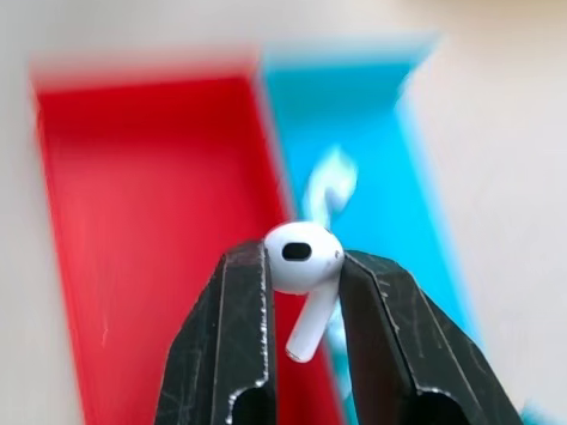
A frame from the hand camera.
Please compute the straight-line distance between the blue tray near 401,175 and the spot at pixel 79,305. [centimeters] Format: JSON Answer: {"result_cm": 13.3}
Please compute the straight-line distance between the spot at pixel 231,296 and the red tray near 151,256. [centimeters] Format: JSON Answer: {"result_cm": 9.6}
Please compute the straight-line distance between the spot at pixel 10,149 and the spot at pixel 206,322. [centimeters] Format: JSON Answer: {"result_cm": 12.9}
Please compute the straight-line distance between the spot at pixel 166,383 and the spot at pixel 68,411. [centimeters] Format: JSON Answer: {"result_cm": 10.3}
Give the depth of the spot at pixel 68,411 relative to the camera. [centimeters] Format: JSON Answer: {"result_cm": 14.1}
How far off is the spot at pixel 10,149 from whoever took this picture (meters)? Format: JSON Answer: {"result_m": 0.160}
